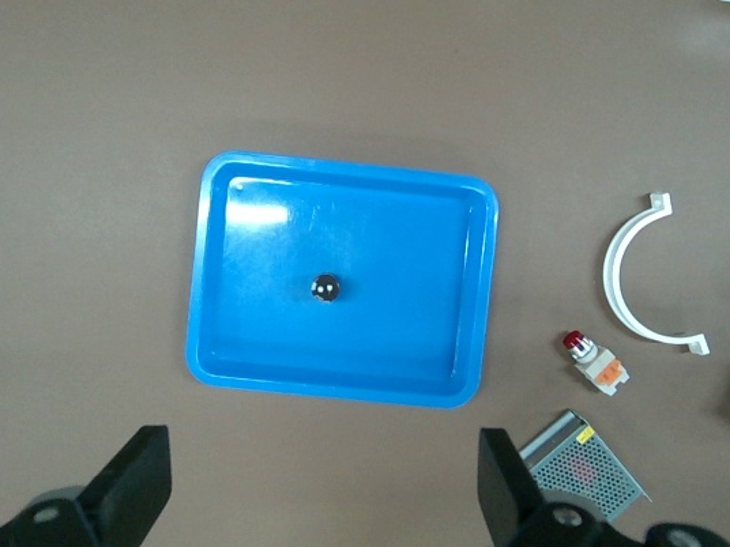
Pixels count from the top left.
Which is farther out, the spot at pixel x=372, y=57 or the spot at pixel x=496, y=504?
The farther one is the spot at pixel x=372, y=57.
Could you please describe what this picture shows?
A blue rectangular tray holding a small shiny dark ball sits on a plain brownish-grey surface, with a white curved piece, a small red-tipped part and a perforated metal box to its right and black gripper parts at the bottom edge.
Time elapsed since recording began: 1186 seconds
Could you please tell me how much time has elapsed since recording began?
1186 seconds
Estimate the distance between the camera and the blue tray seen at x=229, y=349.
Around 61.9 cm.
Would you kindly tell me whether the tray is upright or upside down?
Upright, open side up
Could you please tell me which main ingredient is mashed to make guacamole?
Avocado
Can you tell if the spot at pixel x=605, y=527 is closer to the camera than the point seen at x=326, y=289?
Yes
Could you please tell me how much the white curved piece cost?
I'm afraid the photo can't tell me its price.
